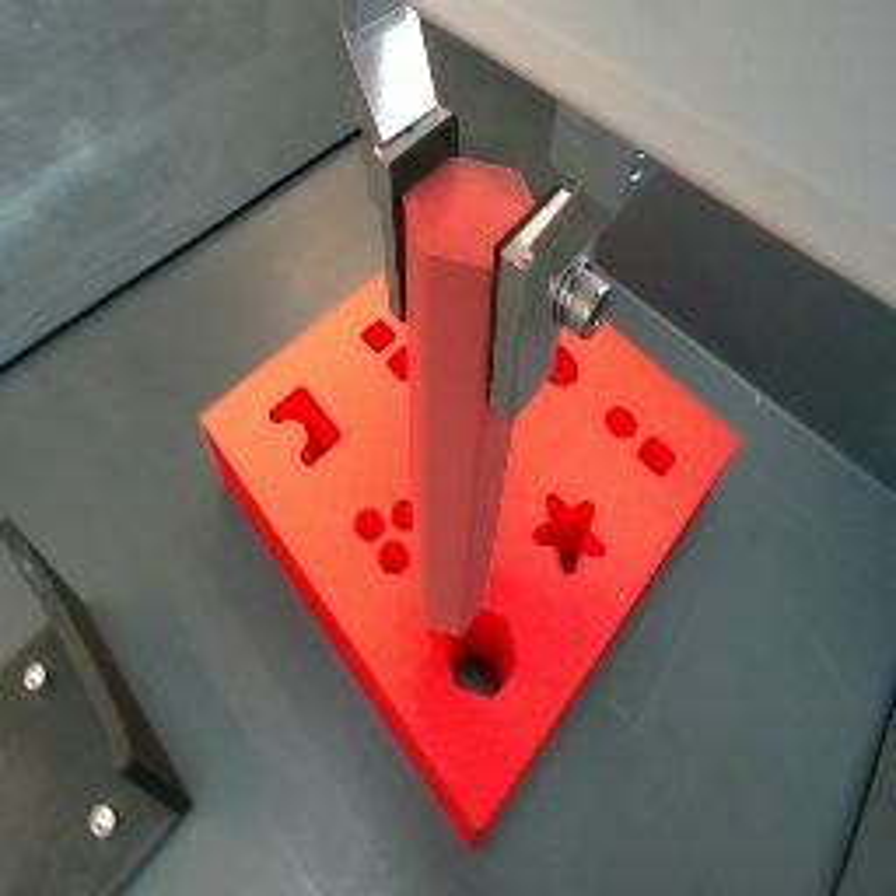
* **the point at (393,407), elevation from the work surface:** 4.9 cm
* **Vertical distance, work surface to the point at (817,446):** 0.0 cm
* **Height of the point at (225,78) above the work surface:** 5.8 cm
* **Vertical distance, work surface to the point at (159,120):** 5.5 cm
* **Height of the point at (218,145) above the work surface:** 3.3 cm
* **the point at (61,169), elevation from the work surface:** 5.6 cm
